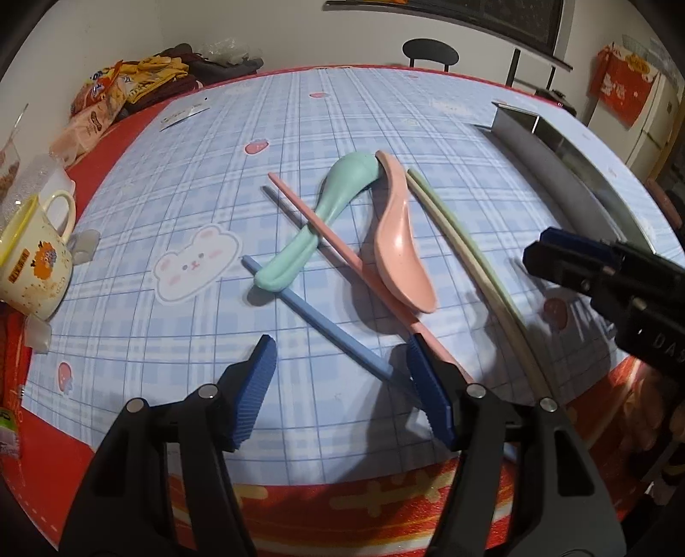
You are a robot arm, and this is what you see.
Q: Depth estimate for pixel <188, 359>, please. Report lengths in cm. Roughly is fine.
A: 12 centimeters
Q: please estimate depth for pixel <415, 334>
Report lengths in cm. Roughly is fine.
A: 11 centimeters
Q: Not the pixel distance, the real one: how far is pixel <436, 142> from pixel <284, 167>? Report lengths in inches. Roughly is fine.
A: 6 inches
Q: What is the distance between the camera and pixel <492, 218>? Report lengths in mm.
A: 177 millimeters
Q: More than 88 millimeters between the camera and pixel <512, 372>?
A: yep
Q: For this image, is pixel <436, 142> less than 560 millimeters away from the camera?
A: yep
